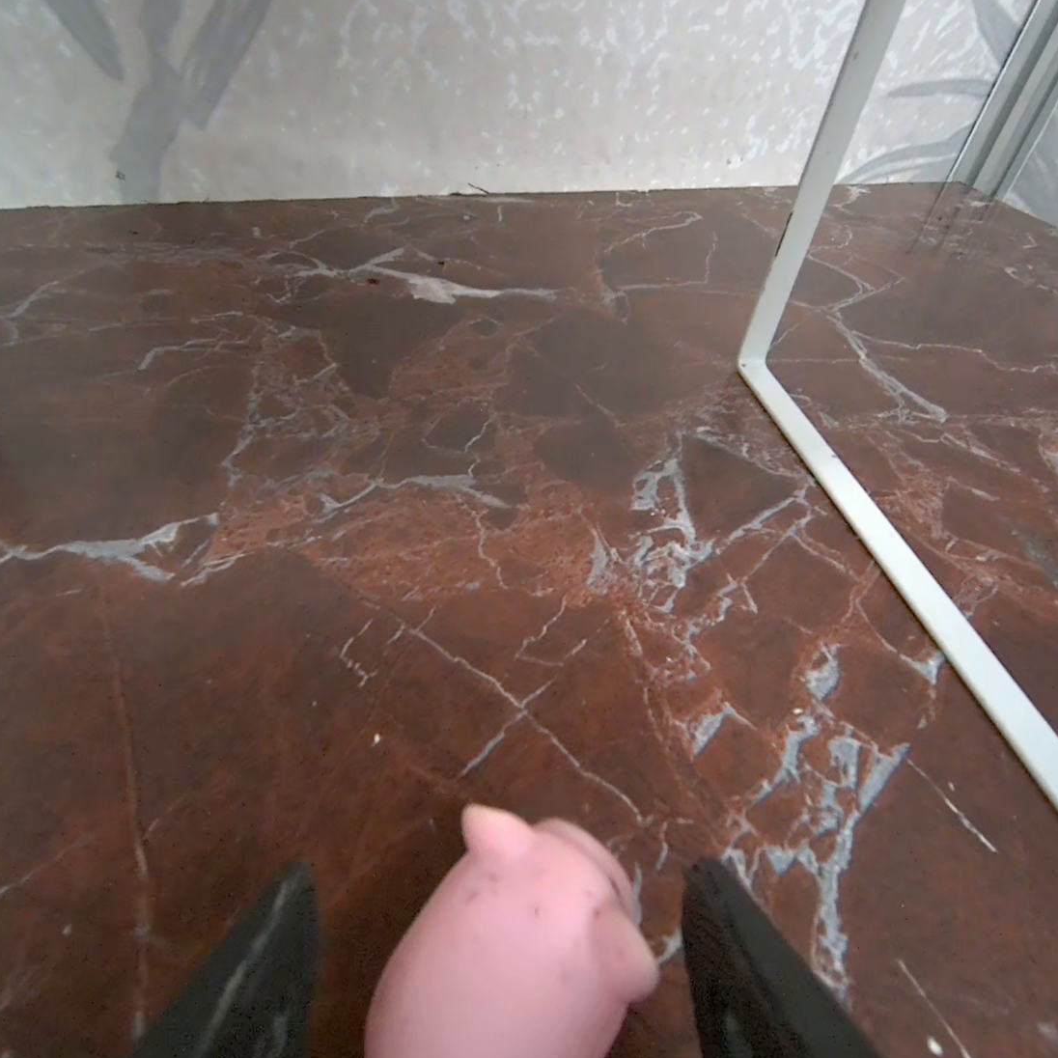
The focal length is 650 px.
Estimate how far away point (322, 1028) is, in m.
0.101
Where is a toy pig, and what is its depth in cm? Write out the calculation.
Location: (519, 966)
Opposite edges: (407, 932), (614, 1036)
Apparent size = √((614 − 407)² + (1036 − 932)²) = 232 px
Real size ≈ 3.2 cm
Distance from the camera = focal length × real size / apparent size = 650 × 3.2 / 232 = 9.0 cm
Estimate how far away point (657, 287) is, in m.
0.300
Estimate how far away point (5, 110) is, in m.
0.300
